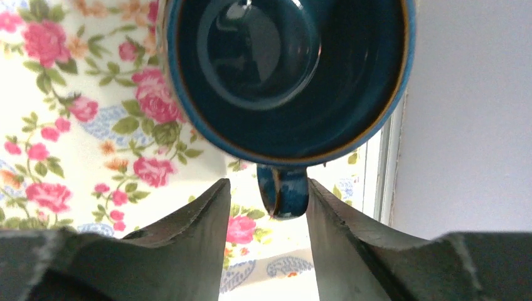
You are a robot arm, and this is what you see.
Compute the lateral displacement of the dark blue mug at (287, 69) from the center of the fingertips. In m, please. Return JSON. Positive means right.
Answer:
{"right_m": 0.009}
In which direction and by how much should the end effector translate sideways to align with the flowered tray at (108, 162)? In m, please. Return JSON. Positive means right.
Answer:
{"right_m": -0.082}
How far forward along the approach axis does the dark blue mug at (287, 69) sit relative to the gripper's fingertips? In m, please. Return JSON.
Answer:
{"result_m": 0.029}
